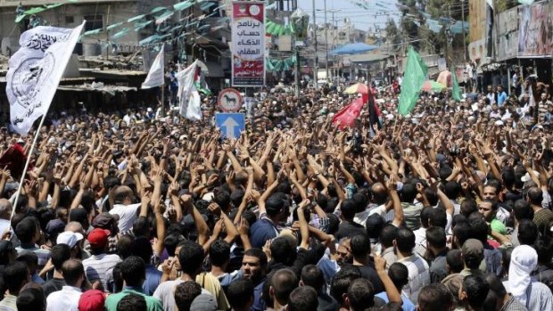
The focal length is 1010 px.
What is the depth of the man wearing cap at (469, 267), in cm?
623.0
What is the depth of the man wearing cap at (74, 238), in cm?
701.6
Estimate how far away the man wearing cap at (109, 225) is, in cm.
739.8
